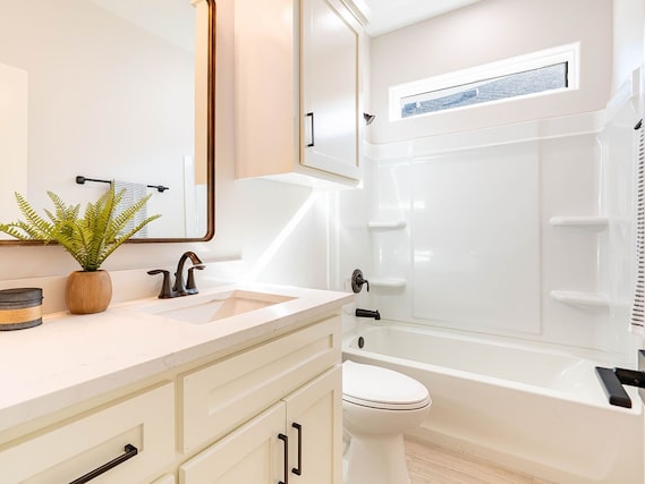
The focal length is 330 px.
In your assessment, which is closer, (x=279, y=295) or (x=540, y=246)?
(x=279, y=295)

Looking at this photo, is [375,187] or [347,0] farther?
[375,187]

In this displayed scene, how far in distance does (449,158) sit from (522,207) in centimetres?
60

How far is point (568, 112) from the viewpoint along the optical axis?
7.15 ft

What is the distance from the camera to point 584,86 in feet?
7.02

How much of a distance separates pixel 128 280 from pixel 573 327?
2.49 m

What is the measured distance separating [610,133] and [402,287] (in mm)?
1573

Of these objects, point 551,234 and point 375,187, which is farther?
point 375,187

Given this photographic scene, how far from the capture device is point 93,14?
3.35 ft

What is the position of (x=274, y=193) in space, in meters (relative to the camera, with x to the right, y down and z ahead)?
(-0.25, -0.25, 1.71)

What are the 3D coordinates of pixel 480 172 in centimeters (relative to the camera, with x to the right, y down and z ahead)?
(112, -49, 241)

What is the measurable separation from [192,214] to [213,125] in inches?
15.4

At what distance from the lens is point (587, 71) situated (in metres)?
2.13

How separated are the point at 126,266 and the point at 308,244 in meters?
1.08

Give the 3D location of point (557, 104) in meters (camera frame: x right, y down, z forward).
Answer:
(1.51, -0.89, 2.21)

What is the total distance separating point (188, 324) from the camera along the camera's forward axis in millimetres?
778

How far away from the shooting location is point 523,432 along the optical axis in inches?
65.7

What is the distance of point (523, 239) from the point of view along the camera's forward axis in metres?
2.29

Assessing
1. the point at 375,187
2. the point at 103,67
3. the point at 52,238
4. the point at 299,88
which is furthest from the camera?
the point at 375,187

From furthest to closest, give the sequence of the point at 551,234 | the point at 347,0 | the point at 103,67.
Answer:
the point at 551,234 → the point at 347,0 → the point at 103,67

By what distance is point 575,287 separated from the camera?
2.16 meters

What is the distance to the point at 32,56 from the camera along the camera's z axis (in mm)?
879

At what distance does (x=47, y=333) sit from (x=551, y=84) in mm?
2933
